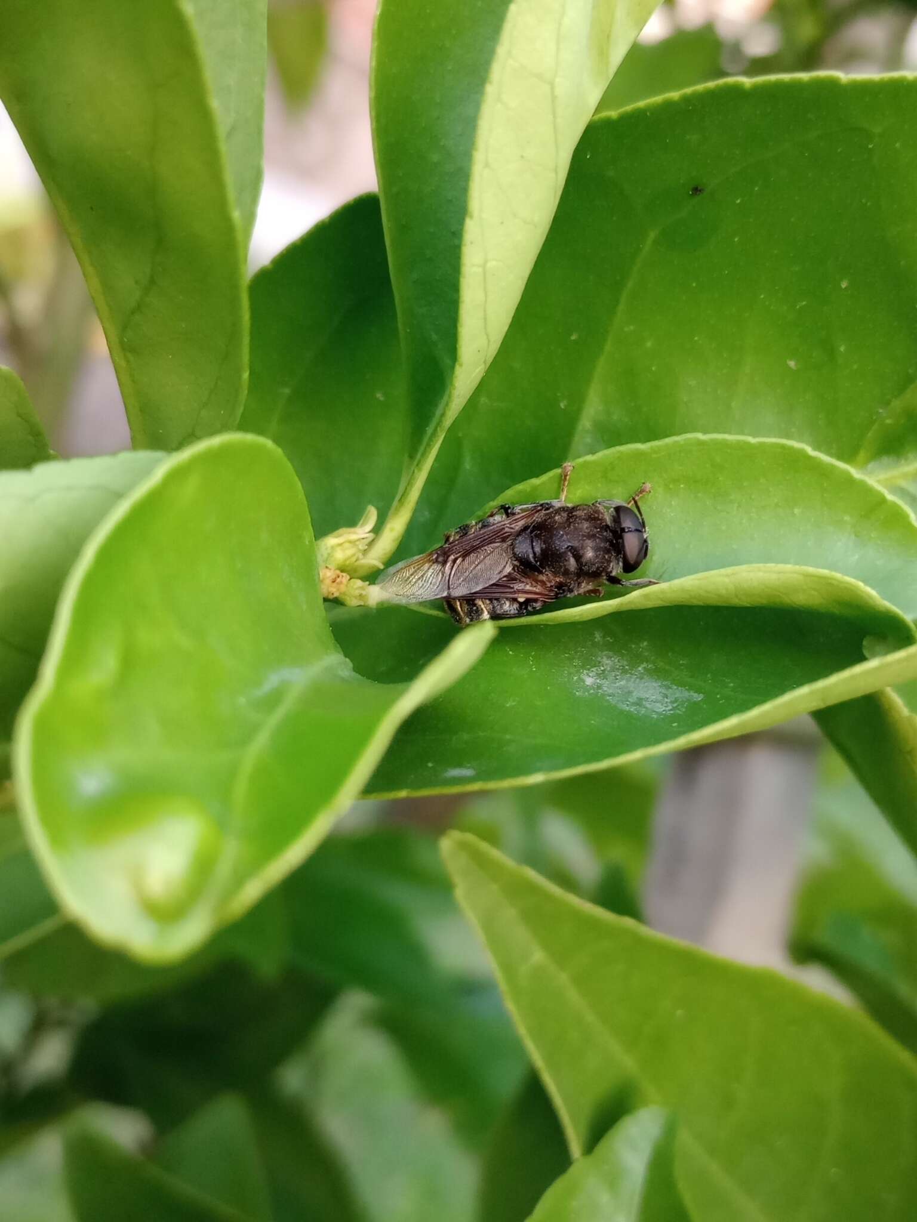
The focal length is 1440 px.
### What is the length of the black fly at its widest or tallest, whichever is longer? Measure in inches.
0.5 inches.

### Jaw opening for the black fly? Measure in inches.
0.2 inches.

